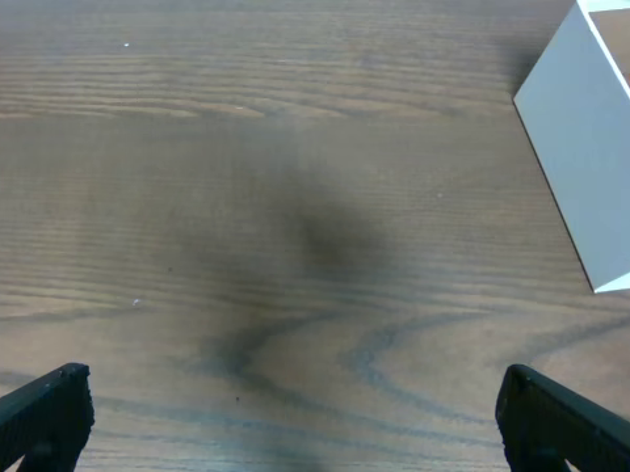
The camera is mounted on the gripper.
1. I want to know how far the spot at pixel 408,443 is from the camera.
10.9 in
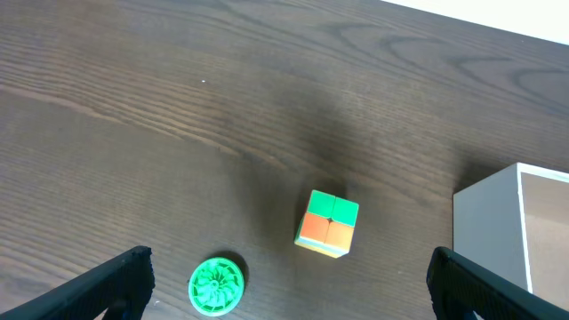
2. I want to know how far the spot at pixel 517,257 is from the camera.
9.1 in
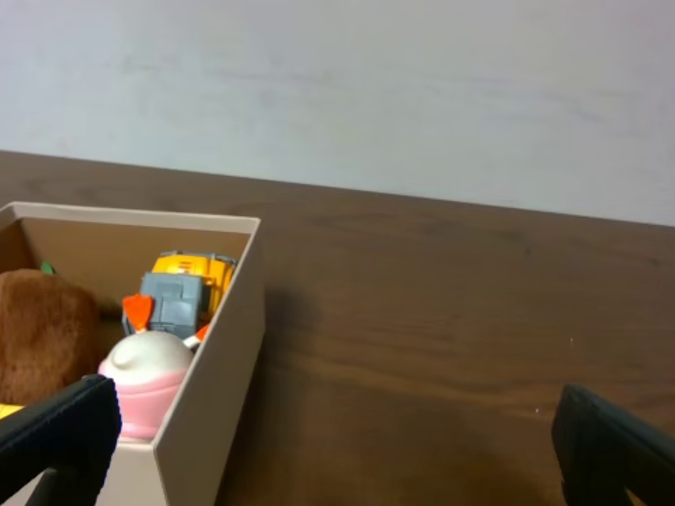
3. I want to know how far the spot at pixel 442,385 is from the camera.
13.0 in
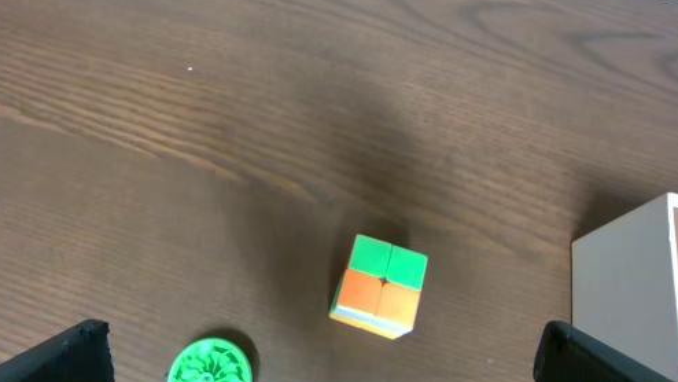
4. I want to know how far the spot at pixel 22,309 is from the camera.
11.6 in
